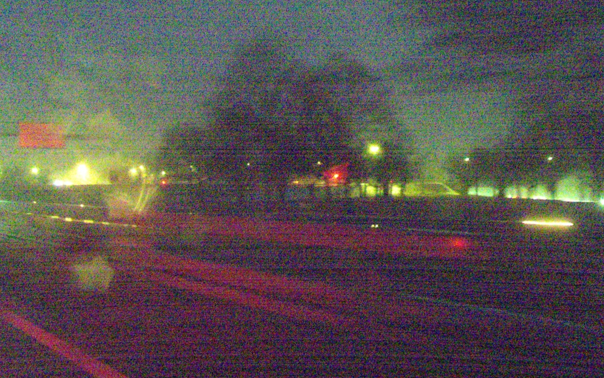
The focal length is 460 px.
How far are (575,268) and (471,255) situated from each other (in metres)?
2.13

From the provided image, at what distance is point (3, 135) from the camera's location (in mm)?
43235

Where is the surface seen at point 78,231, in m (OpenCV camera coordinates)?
(-7.47, 1.37, 15.36)

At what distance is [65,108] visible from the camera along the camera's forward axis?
4531cm

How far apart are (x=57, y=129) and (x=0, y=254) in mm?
40119

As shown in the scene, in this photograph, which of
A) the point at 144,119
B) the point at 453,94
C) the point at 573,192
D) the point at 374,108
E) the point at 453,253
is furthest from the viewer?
the point at 144,119

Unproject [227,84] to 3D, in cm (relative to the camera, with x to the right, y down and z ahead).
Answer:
(-578, -787, 3554)

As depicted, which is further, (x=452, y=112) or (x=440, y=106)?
(x=440, y=106)

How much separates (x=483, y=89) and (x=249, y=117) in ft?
107

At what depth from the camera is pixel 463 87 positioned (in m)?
8.02

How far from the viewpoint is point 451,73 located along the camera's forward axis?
30.0 ft

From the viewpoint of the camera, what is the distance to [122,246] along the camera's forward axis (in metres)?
11.5

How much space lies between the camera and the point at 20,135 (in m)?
43.9

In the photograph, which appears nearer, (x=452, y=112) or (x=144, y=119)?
(x=452, y=112)

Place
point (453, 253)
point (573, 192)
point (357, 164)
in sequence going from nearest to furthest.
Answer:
1. point (573, 192)
2. point (453, 253)
3. point (357, 164)

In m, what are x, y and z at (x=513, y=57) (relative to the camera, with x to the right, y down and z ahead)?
(3.51, -2.12, 7.74)

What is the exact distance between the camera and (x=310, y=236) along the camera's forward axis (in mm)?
15833

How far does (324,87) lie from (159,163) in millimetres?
27239

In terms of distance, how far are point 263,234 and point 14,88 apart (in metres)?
39.2

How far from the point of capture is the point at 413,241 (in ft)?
45.3

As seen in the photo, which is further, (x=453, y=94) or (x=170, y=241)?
(x=170, y=241)

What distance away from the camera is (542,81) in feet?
29.3

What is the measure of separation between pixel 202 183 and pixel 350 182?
21470mm
